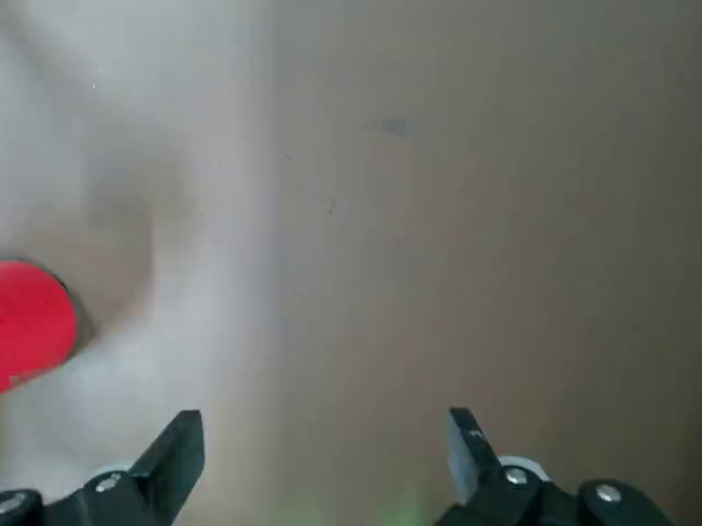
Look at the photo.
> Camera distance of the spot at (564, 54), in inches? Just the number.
23.8
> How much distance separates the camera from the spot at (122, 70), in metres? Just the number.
0.619
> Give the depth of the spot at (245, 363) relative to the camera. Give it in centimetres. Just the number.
67.2
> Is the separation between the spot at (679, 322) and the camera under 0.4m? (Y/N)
N
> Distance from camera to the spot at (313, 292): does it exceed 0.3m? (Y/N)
Y
